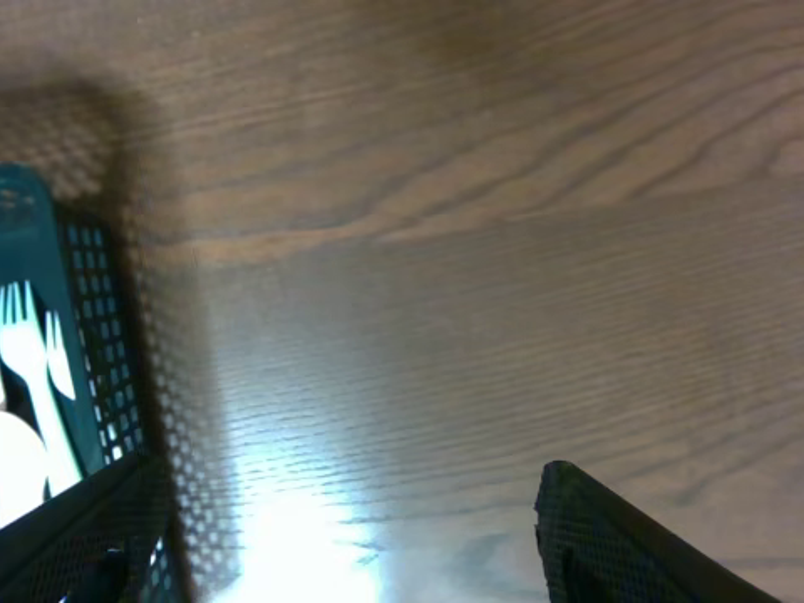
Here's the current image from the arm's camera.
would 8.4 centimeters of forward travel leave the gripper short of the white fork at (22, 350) yes
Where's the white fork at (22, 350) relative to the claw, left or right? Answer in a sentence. The side of the gripper that the white fork at (22, 350) is on is the left.
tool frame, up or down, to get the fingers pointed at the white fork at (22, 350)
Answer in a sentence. In the end effector's frame, pointing straight at the white fork at (22, 350) requires the gripper to move down.
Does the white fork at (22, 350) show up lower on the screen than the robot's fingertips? No.
